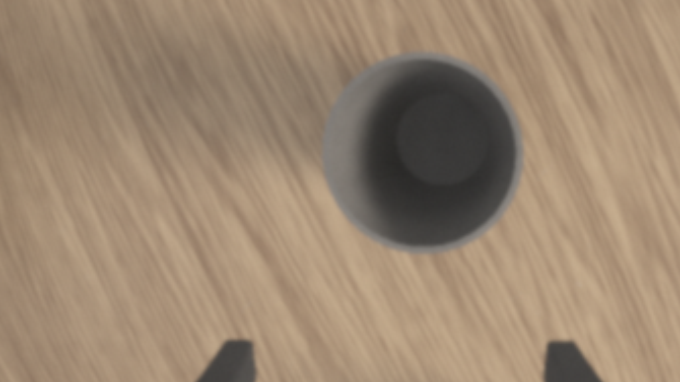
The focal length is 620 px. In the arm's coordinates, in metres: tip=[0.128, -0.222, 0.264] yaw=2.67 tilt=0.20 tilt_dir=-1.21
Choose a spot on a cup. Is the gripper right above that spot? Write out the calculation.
Cup: at (423, 153)
Going straight down, the gripper lands at: (449, 232)
Error right in the picture ≈ -0.016 m
Error up in the picture ≈ 0.046 m
Picture right, in the arm's axes = (cos(yaw), sin(yaw)) = (cos(2.67), sin(2.67)) = (-0.891, 0.454)
Picture up, in the arm's axes = (-sin(yaw), cos(yaw)) = (-0.454, -0.891)
Move = error right * picture right + error up * picture up = -0.016 * (-0.891, 0.454) + 0.046 * (-0.454, -0.891) = (-0.007, -0.048) m
New position = tip + move = (0.128, -0.222) + (-0.007, -0.048) = (0.121, -0.270) m
Distance to move = sqrt((-0.007)^2 + (-0.048)^2) = 0.049 m
Lined up (within 0.02 m)? 0.049 >= 0.02, so no
